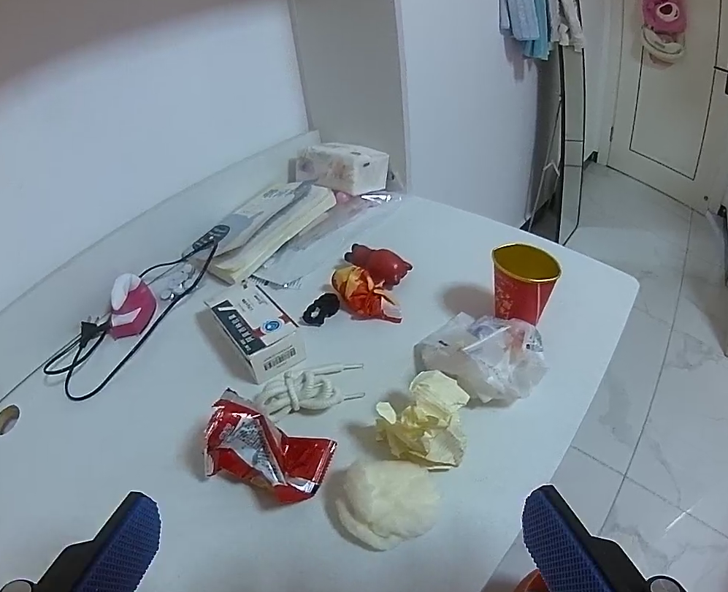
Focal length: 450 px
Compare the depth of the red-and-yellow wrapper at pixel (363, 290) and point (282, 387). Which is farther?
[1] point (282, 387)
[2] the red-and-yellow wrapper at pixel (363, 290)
2
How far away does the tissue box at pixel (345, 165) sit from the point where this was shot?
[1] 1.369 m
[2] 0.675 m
2
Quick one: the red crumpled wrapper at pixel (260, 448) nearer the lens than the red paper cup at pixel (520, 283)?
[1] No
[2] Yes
2
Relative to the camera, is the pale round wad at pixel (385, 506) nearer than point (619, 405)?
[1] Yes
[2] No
1
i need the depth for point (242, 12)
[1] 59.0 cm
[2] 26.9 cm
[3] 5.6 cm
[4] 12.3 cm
1
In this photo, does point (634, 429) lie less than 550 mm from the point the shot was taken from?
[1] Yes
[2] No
2
